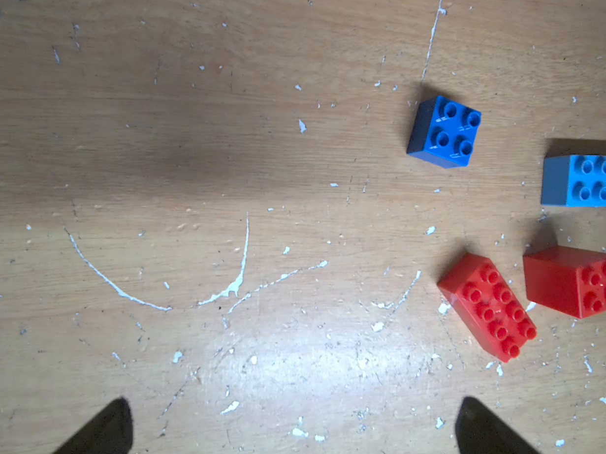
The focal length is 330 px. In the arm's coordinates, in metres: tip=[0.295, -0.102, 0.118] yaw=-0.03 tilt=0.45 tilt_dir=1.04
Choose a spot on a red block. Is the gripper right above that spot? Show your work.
Red block: pixel (474, 287)
Where the gripper would land: (240, 295)
Offset right in the picture ~ 0.147 m
Offset up in the picture ~ 0.003 m
Picture right, in the arm's axes = (cos(yaw), sin(yaw)) = (cos(-0.03), sin(-0.03)) = (1.000, -0.030)
Picture up, in the arm's axes = (-sin(yaw), cos(yaw)) = (0.030, 1.000)
Move = offset right * picture right + offset up * picture up = 0.147 * (1.000, -0.030) + 0.003 * (0.030, 1.000) = (0.147, -0.001) m
New position = tip + move = (0.295, -0.102) + (0.147, -0.001) = (0.442, -0.103) m
Distance to move = sqrt(0.147**2 + (-0.001)**2) = 0.147 m
Lined up (within 0.02 m)? 0.147 >= 0.02, so no
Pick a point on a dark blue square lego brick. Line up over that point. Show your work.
Dark blue square lego brick: pixel (441, 143)
Where the gripper would land: (240, 295)
Offset right in the picture ~ 0.118 m
Offset up in the picture ~ 0.088 m
Picture right, in the arm's axes = (cos(yaw), sin(yaw)) = (cos(-0.03), sin(-0.03)) = (1.000, -0.030)
Picture up, in the arm's axes = (-sin(yaw), cos(yaw)) = (0.030, 1.000)
Move = offset right * picture right + offset up * picture up = 0.118 * (1.000, -0.030) + 0.088 * (0.030, 1.000) = (0.121, 0.084) m
New position = tip + move = (0.295, -0.102) + (0.121, 0.084) = (0.416, -0.018) m
Distance to move = sqrt(0.121**2 + 0.084**2) = 0.147 m
Lined up before the move (within 0.02 m)? 0.147 >= 0.02, so no
